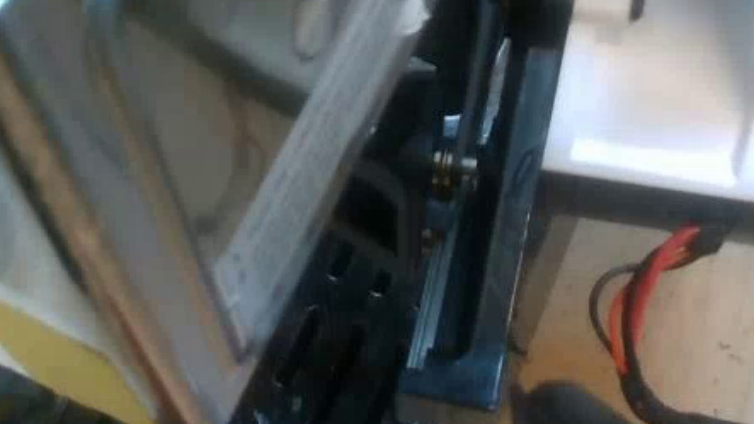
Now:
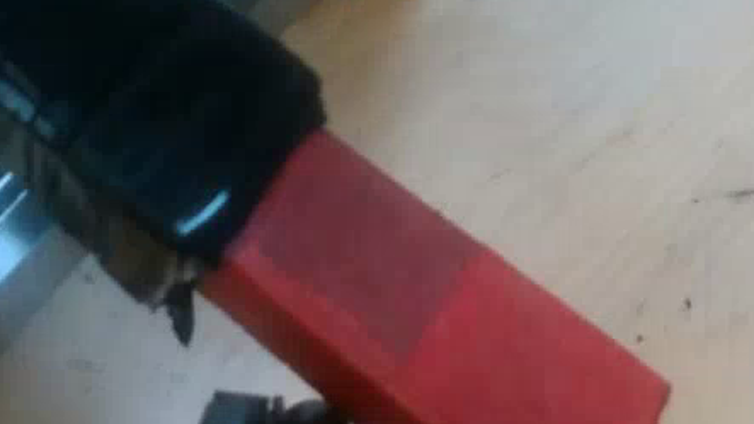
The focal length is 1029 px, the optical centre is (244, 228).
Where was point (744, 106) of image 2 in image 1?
out of view
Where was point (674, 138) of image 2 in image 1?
out of view
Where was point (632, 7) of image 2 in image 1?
out of view
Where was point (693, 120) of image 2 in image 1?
out of view
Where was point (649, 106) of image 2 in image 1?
out of view
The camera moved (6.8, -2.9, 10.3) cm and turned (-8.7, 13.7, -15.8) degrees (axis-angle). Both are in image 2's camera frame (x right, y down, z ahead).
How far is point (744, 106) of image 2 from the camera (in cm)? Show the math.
Match in image 1: out of view, so can't triangulate
Depth by eye ≈ 37.2 cm
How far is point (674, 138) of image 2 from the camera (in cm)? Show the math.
Match in image 1: out of view, so can't triangulate
Depth by eye ≈ 36.2 cm
